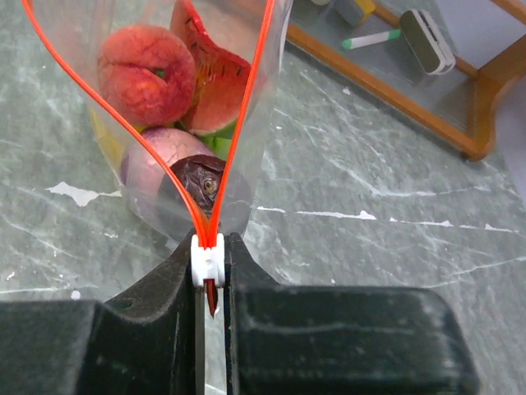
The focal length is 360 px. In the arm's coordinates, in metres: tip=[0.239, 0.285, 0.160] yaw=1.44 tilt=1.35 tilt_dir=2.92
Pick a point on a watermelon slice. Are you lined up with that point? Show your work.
Watermelon slice: at (209, 118)
Where the gripper would land if lowered vertically: (154, 302)
Offset right in the picture ~ 0.005 m
Offset up in the picture ~ 0.090 m
Picture right, in the arm's axes = (cos(yaw), sin(yaw)) = (cos(1.44), sin(1.44)) = (0.130, 0.991)
Picture up, in the arm's axes = (-sin(yaw), cos(yaw)) = (-0.991, 0.130)
Move = offset right * picture right + offset up * picture up = 0.005 * (0.130, 0.991) + 0.090 * (-0.991, 0.130) = (-0.089, 0.017) m
Goal = tip + move = (0.239, 0.285) + (-0.089, 0.017) = (0.150, 0.302) m
Distance to move = sqrt((-0.089)**2 + 0.017**2) = 0.091 m
Lined up (within 0.02 m)? 0.091 >= 0.02, so no
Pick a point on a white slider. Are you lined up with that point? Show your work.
White slider: at (207, 258)
Where the gripper would land if lowered vertically: (154, 302)
Offset right in the picture ~ -0.012 m, ignoring height (the point only appears right of the landing spot because of the viewpoint)
Offset up in the picture ~ -0.017 m, ignoring height (the point only appears above the landing spot because of the viewpoint)
Picture right, in the arm's axes = (cos(yaw), sin(yaw)) = (cos(1.44), sin(1.44)) = (0.130, 0.991)
Picture up, in the arm's axes = (-sin(yaw), cos(yaw)) = (-0.991, 0.130)
Move = offset right * picture right + offset up * picture up = -0.012 * (0.130, 0.991) + (-0.017) * (-0.991, 0.130) = (0.015, -0.014) m
Goal = tip + move = (0.239, 0.285) + (0.015, -0.014) = (0.254, 0.271) m
Distance to move = sqrt(0.015**2 + (-0.014)**2) = 0.021 m
Lined up (within 0.02 m)? 0.021 >= 0.02, so no
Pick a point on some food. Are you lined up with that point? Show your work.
Food: at (147, 70)
Where the gripper would land if lowered vertically: (154, 302)
Offset right in the picture ~ -0.036 m
Offset up in the picture ~ 0.110 m
Picture right, in the arm's axes = (cos(yaw), sin(yaw)) = (cos(1.44), sin(1.44)) = (0.130, 0.991)
Picture up, in the arm's axes = (-sin(yaw), cos(yaw)) = (-0.991, 0.130)
Move = offset right * picture right + offset up * picture up = -0.036 * (0.130, 0.991) + 0.110 * (-0.991, 0.130) = (-0.114, -0.021) m
Goal = tip + move = (0.239, 0.285) + (-0.114, -0.021) = (0.125, 0.264) m
Distance to move = sqrt((-0.114)**2 + (-0.021)**2) = 0.116 m
Lined up (within 0.02 m)? 0.116 >= 0.02, so no
